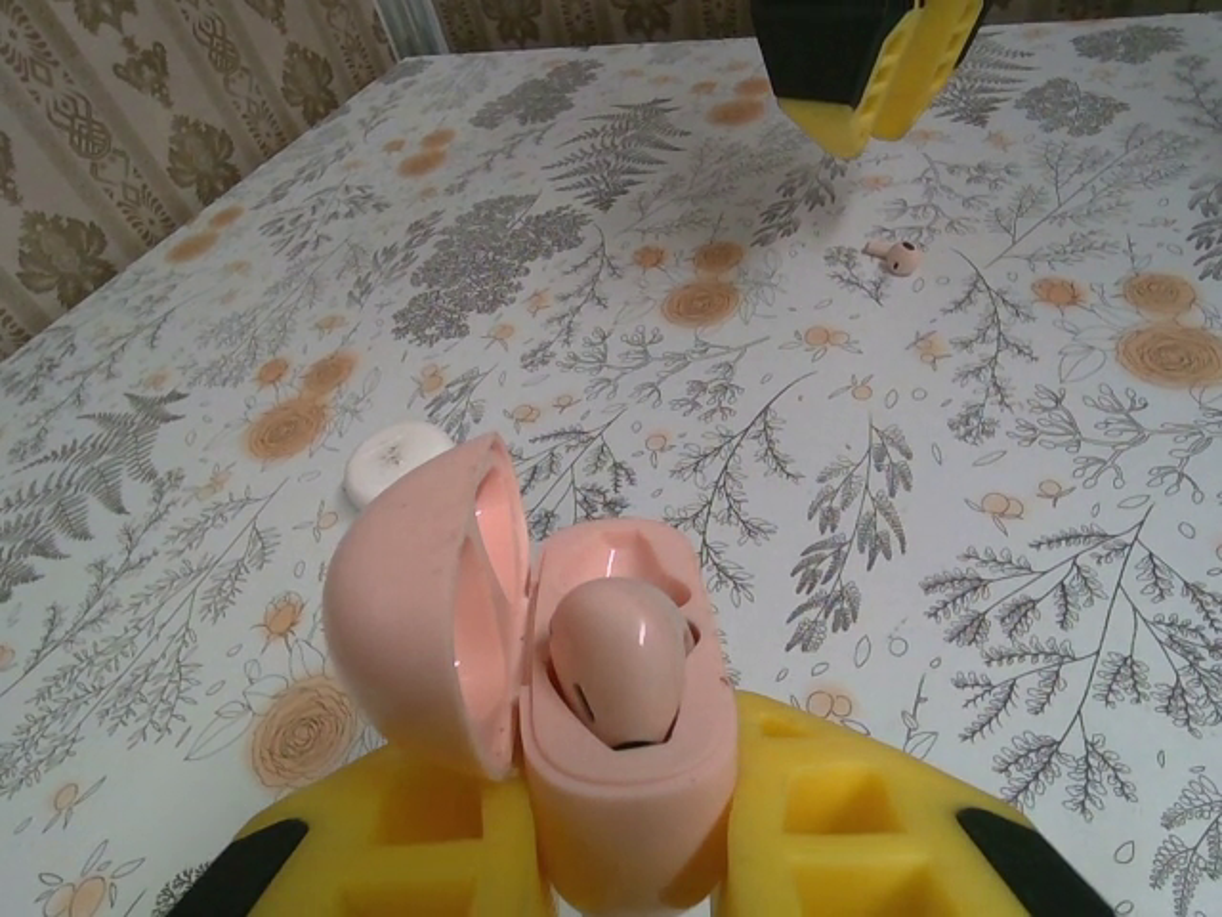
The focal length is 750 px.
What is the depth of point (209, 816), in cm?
24.6
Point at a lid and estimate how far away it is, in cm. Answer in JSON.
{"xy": [430, 568], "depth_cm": 6.7}
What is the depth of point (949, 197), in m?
0.398
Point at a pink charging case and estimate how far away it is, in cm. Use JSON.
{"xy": [440, 610], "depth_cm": 6.4}
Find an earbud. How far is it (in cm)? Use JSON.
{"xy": [621, 639], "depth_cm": 6.7}
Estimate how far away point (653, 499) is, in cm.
29.9
